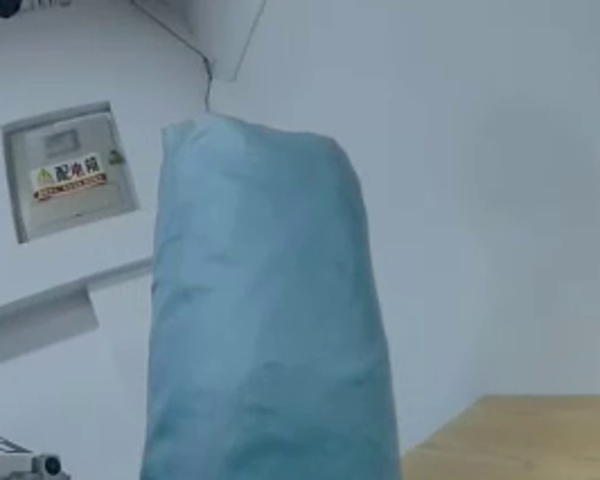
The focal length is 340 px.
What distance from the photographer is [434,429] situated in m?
0.85

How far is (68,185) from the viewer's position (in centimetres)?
120.2

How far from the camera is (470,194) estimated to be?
71.2 centimetres

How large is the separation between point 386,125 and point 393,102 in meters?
0.06

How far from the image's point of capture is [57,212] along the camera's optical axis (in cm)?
114.6

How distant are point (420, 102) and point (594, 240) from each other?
45.5cm

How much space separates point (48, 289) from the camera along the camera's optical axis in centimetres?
99.9

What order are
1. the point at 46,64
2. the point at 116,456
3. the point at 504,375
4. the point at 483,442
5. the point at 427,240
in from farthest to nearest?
the point at 46,64, the point at 116,456, the point at 427,240, the point at 504,375, the point at 483,442

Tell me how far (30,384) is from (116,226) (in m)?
0.65

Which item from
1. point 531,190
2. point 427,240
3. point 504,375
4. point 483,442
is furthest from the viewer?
point 427,240

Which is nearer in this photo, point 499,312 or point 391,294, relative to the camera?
point 499,312

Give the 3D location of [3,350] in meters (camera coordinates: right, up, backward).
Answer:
(-1.051, -0.316, -0.924)

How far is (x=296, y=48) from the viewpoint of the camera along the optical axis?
107.9 cm

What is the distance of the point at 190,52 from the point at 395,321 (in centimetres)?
155.1

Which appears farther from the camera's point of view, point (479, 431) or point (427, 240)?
point (427, 240)

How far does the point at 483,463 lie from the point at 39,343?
4.451ft

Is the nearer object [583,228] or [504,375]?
[583,228]

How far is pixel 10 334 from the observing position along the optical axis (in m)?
0.95

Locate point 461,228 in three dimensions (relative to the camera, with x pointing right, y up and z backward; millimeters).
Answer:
(354, 37, -741)

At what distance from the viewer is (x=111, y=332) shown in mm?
1068

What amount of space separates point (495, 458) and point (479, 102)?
0.66 metres

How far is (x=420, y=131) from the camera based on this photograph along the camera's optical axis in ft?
2.59

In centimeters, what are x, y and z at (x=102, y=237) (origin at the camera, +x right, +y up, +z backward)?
(-70.0, 3.9, -114.3)
